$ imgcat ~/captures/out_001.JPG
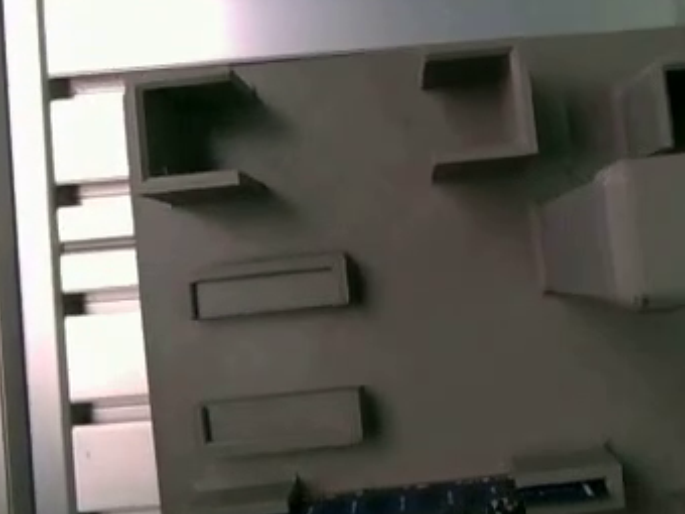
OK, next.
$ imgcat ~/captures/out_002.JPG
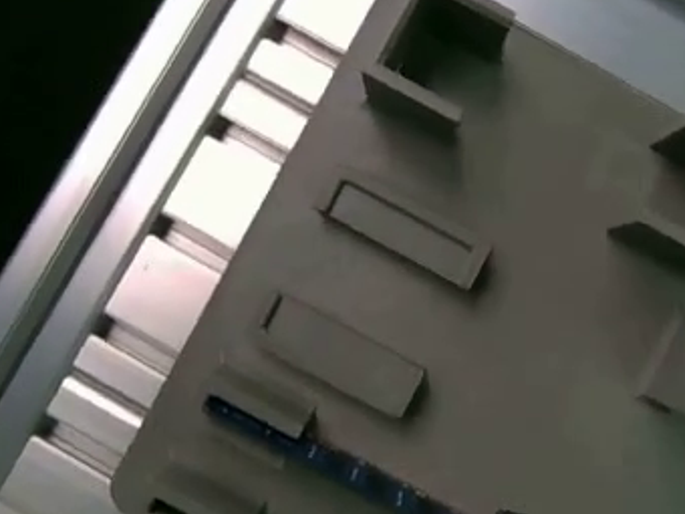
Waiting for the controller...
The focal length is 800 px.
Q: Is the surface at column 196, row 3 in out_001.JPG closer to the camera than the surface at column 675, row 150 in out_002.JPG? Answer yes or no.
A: no
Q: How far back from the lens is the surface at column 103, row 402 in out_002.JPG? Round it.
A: 28 cm
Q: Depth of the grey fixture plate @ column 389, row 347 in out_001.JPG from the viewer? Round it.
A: 28 cm
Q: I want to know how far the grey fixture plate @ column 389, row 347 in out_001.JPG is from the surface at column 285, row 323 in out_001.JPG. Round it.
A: 4 cm
